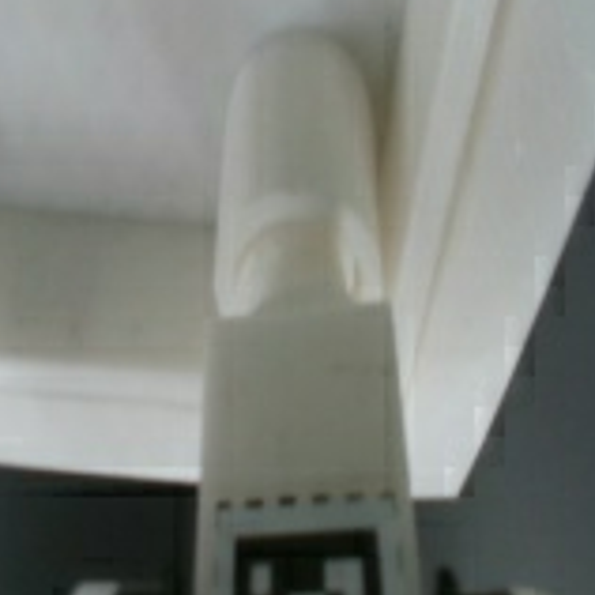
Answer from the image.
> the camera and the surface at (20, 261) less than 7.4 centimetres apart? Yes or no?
No
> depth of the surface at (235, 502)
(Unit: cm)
7.6 centimetres
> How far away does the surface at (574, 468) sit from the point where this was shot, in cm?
20.9 centimetres
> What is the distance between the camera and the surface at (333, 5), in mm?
121 millimetres
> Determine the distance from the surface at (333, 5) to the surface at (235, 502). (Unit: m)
0.068 metres
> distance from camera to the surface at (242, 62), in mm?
127 millimetres
